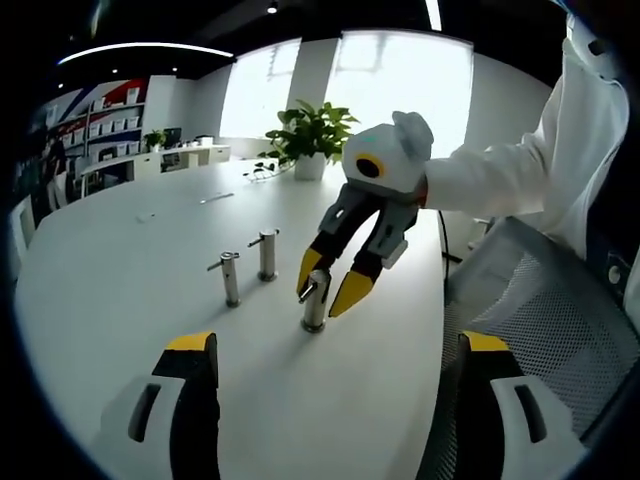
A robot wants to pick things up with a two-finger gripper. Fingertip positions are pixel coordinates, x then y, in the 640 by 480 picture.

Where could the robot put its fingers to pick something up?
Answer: [[285, 294], [345, 309]]

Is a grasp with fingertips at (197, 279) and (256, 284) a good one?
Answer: Yes

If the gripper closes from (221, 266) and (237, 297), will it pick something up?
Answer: Yes

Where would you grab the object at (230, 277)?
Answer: [[209, 275], [249, 290]]

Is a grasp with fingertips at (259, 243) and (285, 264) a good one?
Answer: Yes

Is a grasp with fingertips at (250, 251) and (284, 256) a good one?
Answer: Yes

